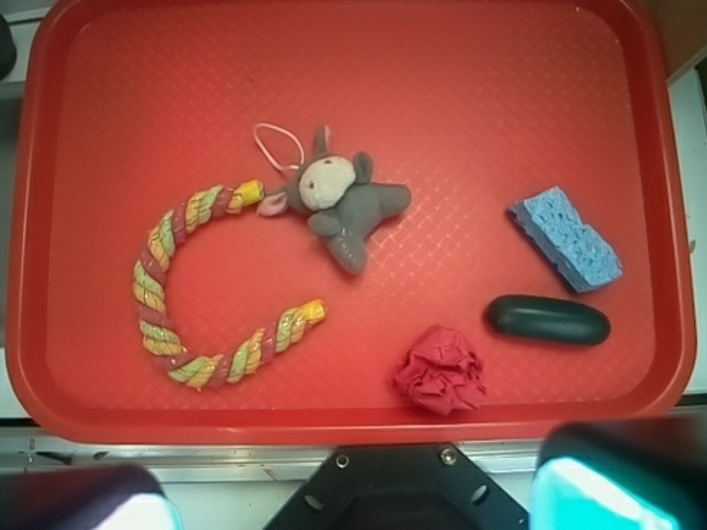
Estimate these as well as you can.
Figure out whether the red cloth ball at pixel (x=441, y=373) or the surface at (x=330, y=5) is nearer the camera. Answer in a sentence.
The nearer one is the red cloth ball at pixel (x=441, y=373).
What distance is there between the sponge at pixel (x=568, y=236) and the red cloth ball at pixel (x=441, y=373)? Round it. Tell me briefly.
Roughly 5 inches.
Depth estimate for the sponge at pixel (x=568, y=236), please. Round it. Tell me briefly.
Somewhere near 11 inches.
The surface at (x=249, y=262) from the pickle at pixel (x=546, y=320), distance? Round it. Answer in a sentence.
It comes to 7 inches.
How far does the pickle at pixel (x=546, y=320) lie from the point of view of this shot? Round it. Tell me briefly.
11 inches from the camera.
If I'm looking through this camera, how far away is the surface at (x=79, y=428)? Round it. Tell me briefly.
About 10 inches from the camera.
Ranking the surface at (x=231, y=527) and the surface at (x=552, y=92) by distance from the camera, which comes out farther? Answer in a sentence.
The surface at (x=552, y=92) sits farther back.
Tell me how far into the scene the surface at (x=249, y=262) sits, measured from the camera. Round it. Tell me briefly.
Approximately 12 inches.
